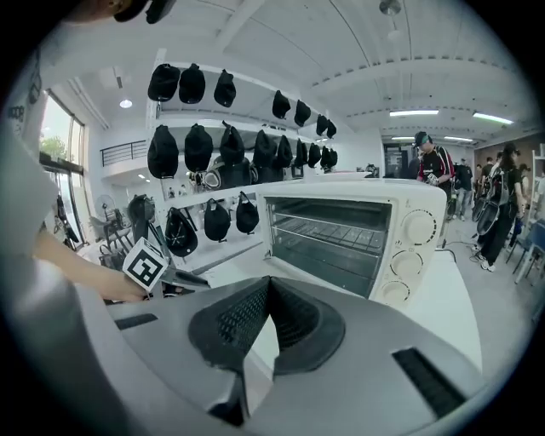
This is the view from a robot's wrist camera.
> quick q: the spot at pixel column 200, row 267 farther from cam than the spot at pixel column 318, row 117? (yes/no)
no
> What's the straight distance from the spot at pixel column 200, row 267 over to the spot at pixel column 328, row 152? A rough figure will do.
about 174 centimetres
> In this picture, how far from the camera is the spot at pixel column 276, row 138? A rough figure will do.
about 100 centimetres
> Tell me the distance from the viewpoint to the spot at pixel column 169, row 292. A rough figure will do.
about 20 centimetres
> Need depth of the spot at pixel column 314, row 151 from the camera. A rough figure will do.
about 124 centimetres
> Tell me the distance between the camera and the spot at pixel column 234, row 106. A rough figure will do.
about 107 centimetres
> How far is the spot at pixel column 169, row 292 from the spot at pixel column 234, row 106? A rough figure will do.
about 155 centimetres
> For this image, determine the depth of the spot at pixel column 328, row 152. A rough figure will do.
about 144 centimetres
